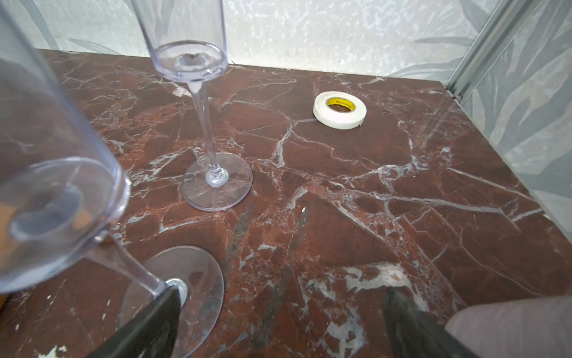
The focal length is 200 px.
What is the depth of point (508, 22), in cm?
31.0
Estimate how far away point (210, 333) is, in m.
0.134
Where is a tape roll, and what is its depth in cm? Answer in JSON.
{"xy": [336, 120], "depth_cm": 26.6}
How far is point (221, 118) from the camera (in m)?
0.273
